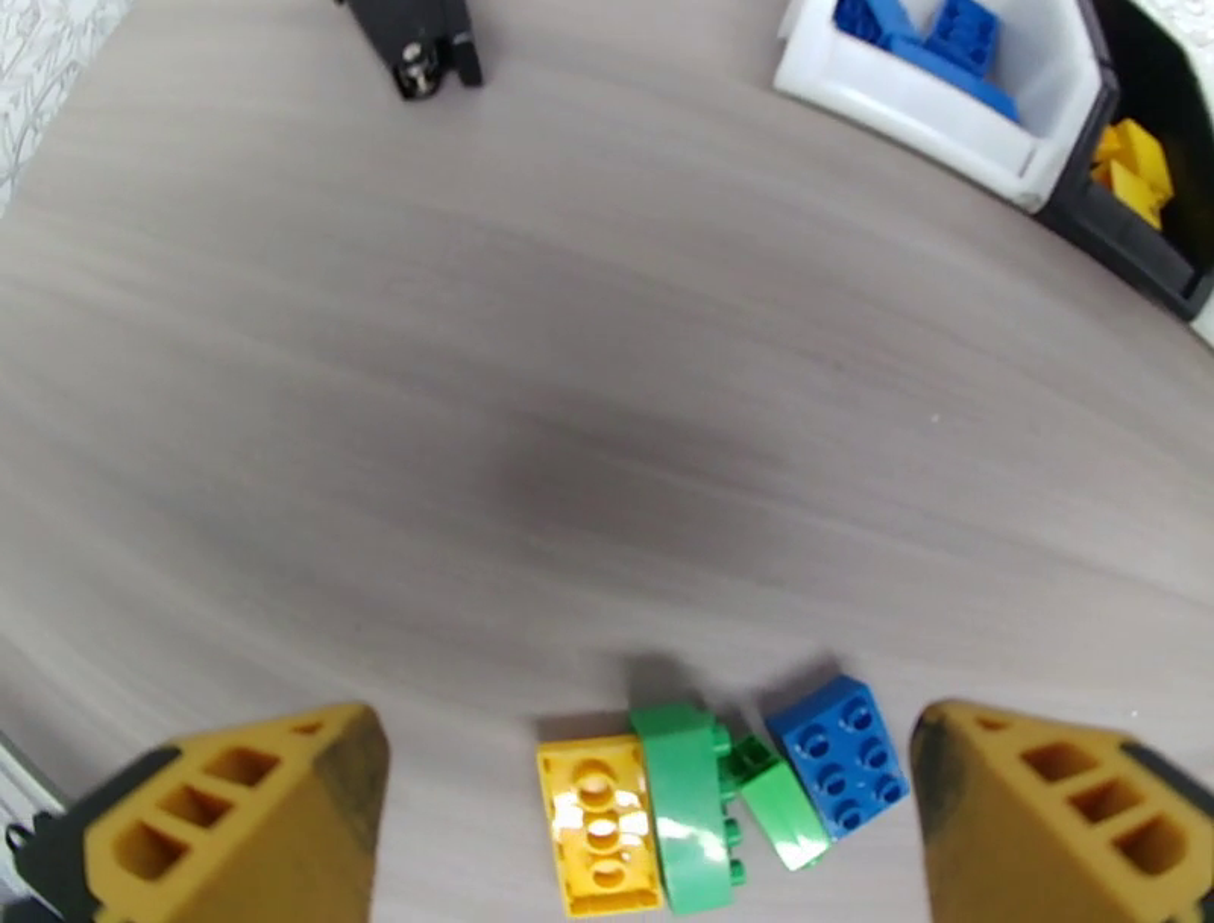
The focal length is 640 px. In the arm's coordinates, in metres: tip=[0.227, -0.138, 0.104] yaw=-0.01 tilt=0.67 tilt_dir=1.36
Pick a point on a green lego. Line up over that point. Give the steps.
Green lego: pixel (768, 787)
Spot straight below the gripper: (589, 657)
Offset right in the picture ≈ 0.047 m
Offset up in the picture ≈ -0.036 m
Picture right, in the arm's axes = (cos(yaw), sin(yaw)) = (cos(-0.01), sin(-0.01)) = (1.000, -0.010)
Picture up, in the arm's axes = (-sin(yaw), cos(yaw)) = (0.010, 1.000)
Move = offset right × picture right + offset up × picture up = 0.047 × (1.000, -0.010) + (-0.036) × (0.010, 1.000) = (0.047, -0.036) m
Goal = tip + move = (0.227, -0.138) + (0.047, -0.036) = (0.274, -0.174) m
Distance to move = √(0.047² + (-0.036)²) = 0.059 m
Lined up before the move (within 0.02 m)? 0.059 ≥ 0.02, so no
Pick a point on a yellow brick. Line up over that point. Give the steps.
Yellow brick: pixel (597, 787)
Spot straight below the gripper: (589, 657)
Offset right in the picture ≈ 0.001 m
Offset up in the picture ≈ -0.040 m
Picture right, in the arm's axes = (cos(yaw), sin(yaw)) = (cos(-0.01), sin(-0.01)) = (1.000, -0.010)
Picture up, in the arm's axes = (-sin(yaw), cos(yaw)) = (0.010, 1.000)
Move = offset right × picture right + offset up × picture up = 0.001 × (1.000, -0.010) + (-0.040) × (0.010, 1.000) = (0.001, -0.040) m
Goal = tip + move = (0.227, -0.138) + (0.001, -0.040) = (0.228, -0.178) m
Distance to move = √(0.001² + (-0.040)²) = 0.040 m
Lined up before the move (within 0.02 m)? 0.040 ≥ 0.02, so no
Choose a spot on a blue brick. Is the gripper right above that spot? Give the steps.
Blue brick: pixel (912, 52)
Spot straight below the gripper: (589, 657)
Offset right in the picture ≈ 0.119 m
Offset up in the picture ≈ 0.222 m
Picture right, in the arm's axes = (cos(yaw), sin(yaw)) = (cos(-0.01), sin(-0.01)) = (1.000, -0.010)
Picture up, in the arm's axes = (-sin(yaw), cos(yaw)) = (0.010, 1.000)
Move = offset right × picture right + offset up × picture up = 0.119 × (1.000, -0.010) + 0.222 × (0.010, 1.000) = (0.121, 0.221) m
Goal = tip + move = (0.227, -0.138) + (0.121, 0.221) = (0.348, 0.083) m
Distance to move = √(0.121² + 0.221²) = 0.252 m
Lined up (within 0.02 m)? 0.252 ≥ 0.02, so no
